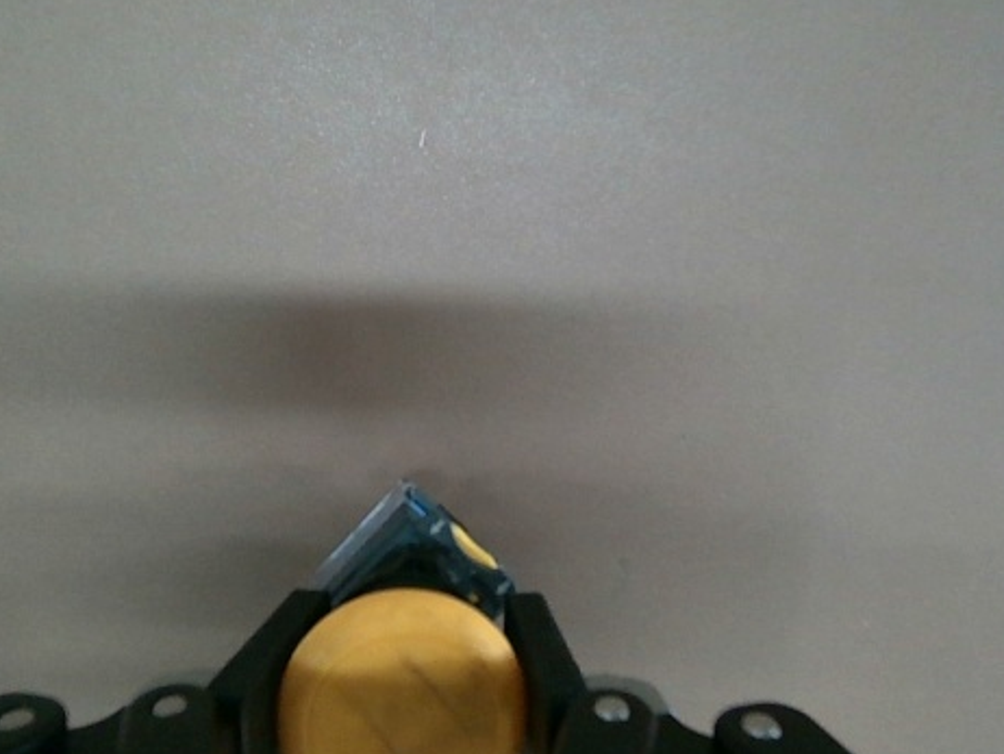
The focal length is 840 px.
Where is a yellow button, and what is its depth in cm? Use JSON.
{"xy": [400, 698], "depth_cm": 13.1}
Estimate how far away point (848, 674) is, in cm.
24.1
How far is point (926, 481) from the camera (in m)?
0.235
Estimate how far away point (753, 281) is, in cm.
22.4
